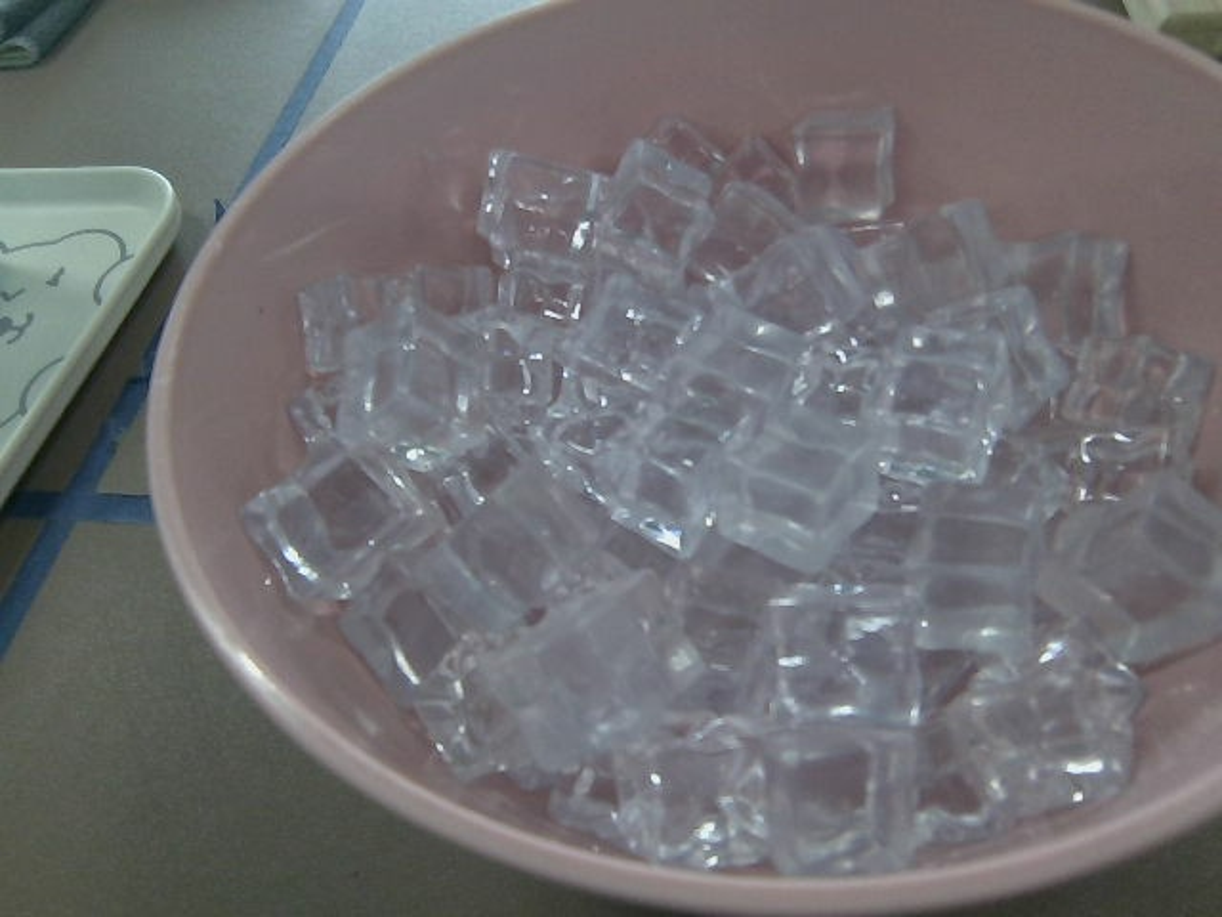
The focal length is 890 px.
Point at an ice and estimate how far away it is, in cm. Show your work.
Position in the image: (842, 144)
Edge pixels: (843, 107), (843, 220)
Apparent span = 220 − 107 = 113 px
Real span ≈ 2.7 cm
Distance from the camera = focal length × real span ÷ apparent span = 890 × 2.7 ÷ 113 = 21.3 cm
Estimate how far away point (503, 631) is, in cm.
15.5
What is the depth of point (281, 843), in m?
0.195
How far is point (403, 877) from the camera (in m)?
0.188
